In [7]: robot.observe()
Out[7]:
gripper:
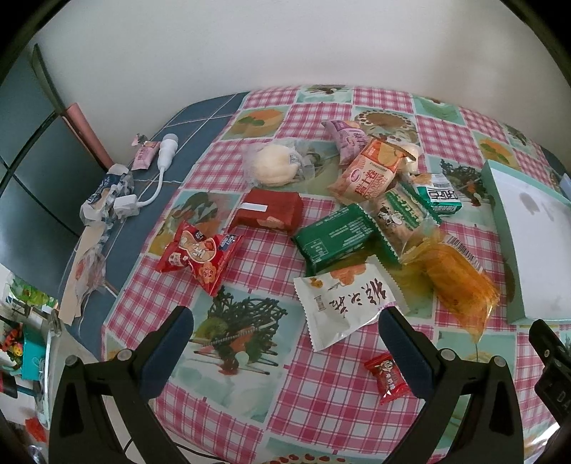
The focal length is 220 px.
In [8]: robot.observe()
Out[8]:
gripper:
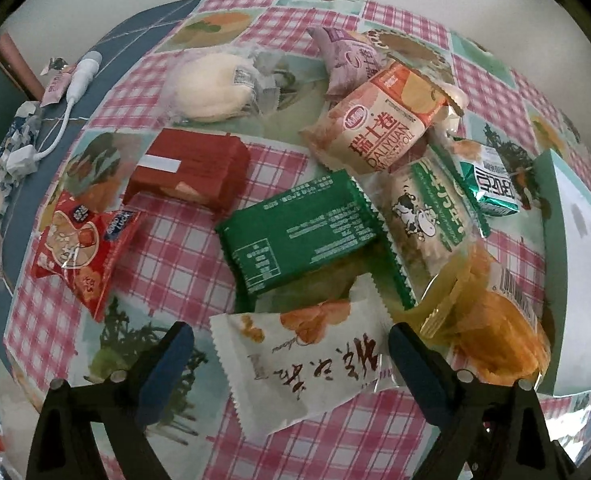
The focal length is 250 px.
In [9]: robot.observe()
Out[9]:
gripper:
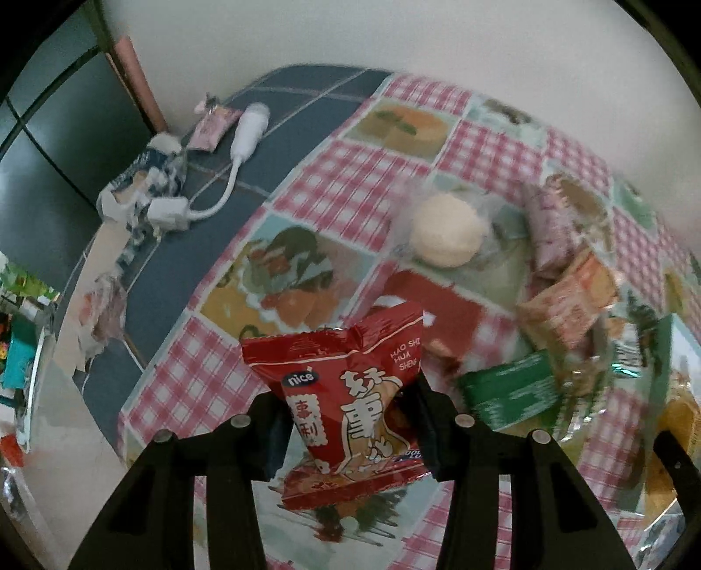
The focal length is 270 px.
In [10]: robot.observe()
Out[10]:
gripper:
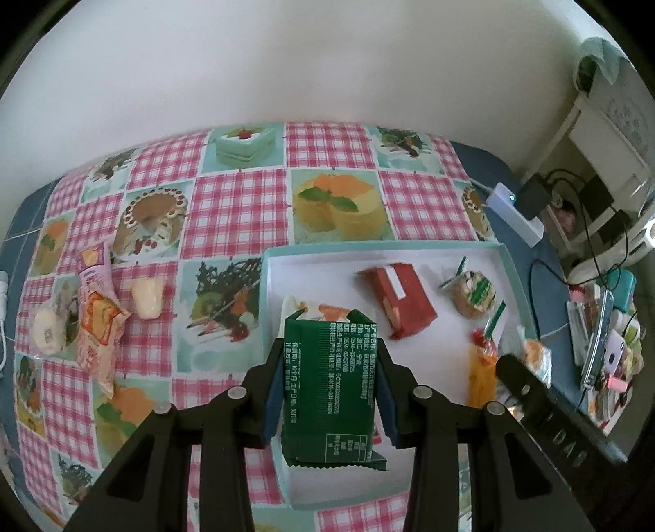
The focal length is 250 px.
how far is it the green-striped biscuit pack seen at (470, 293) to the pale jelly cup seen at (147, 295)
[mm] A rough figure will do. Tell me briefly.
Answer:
Around 317 millimetres.
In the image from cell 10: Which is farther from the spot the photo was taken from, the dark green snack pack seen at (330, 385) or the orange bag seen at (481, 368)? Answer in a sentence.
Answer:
The orange bag is deeper.
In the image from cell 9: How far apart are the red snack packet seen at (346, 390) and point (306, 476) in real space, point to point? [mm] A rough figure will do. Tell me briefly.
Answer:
About 44 millimetres.
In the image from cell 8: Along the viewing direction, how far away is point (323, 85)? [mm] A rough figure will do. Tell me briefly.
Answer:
174 millimetres, roughly.
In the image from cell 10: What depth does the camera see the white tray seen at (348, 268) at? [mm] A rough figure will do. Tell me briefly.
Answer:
Around 246 millimetres.
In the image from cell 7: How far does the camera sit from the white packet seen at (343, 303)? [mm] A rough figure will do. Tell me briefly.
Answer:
Around 165 millimetres.
